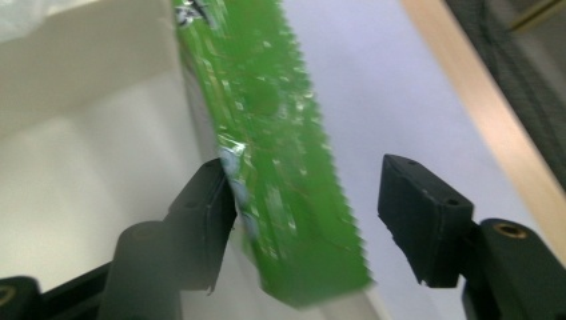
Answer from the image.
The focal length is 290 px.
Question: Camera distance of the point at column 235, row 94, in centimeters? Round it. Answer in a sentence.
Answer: The z-distance from the camera to the point at column 235, row 94 is 8 cm.

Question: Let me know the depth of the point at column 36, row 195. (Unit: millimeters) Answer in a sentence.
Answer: The distance from the camera to the point at column 36, row 195 is 193 mm.

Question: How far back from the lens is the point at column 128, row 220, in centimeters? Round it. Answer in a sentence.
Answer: Along the camera's viewing axis, the point at column 128, row 220 is 20 cm out.

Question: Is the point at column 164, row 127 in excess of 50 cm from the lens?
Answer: No

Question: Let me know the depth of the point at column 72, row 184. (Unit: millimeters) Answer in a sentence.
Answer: In camera coordinates, the point at column 72, row 184 has a depth of 197 mm.

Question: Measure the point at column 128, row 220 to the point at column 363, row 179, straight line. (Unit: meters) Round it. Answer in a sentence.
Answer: Between the point at column 128, row 220 and the point at column 363, row 179, the distance is 0.18 m.

